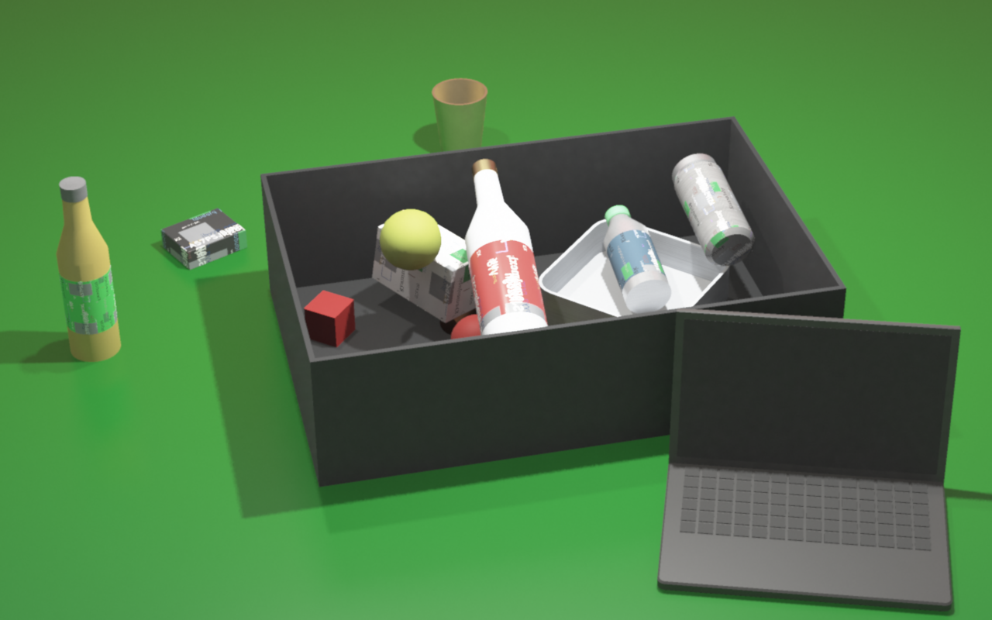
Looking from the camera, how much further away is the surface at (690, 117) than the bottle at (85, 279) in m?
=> about 0.54 m
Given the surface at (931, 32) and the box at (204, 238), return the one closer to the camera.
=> the box at (204, 238)
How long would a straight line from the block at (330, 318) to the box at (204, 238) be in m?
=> about 0.27 m
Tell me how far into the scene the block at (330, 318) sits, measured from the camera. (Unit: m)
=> about 2.55 m
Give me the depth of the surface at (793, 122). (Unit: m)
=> about 3.02 m
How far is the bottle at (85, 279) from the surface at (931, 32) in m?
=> about 1.42 m
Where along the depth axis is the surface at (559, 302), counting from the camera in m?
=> about 2.53 m
